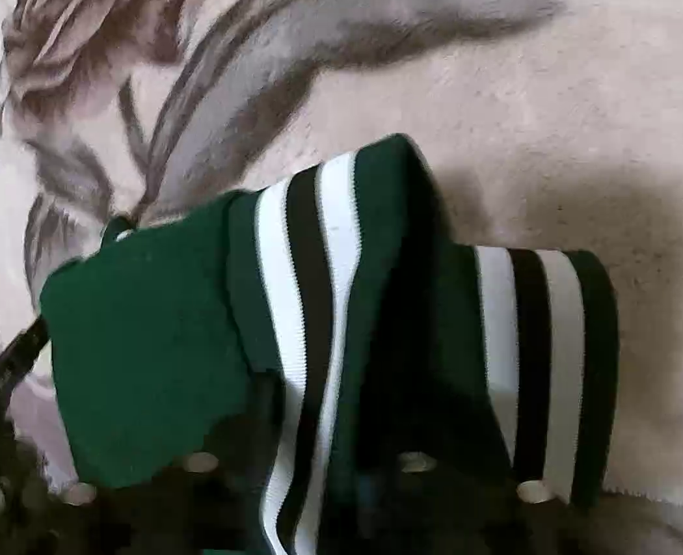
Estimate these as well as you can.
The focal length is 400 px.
(1) I need to know if the point at column 435, row 90 is closer than 300 mm to the camera.
[A] No
[B] Yes
Solution: B
(2) From this vantage point, how far off is the point at column 473, row 231?
[A] 200 mm
[B] 349 mm
Solution: A
(3) Estimate the distance from the camera to the point at column 574, row 33.
[A] 309 mm
[B] 156 mm
Solution: B
(4) Check whether the distance from the camera to the point at column 609, row 233 is below 90 mm.
[A] No
[B] Yes
Solution: A
(5) Give the depth of the point at column 549, row 97 relative to the camera.
[A] 496 mm
[B] 171 mm
[C] 291 mm
[D] 100 mm
Solution: B
(6) Depth of the point at column 535, row 114 from the viewer?
[A] 176 mm
[B] 92 mm
Solution: A
(7) Give an estimate of the distance between the point at column 435, row 90 and the point at column 505, row 8.
[A] 40 mm
[B] 110 mm
[C] 66 mm
[D] 183 mm
Solution: C
(8) how far the point at column 549, row 97 from the point at column 535, row 114
Solution: 13 mm.
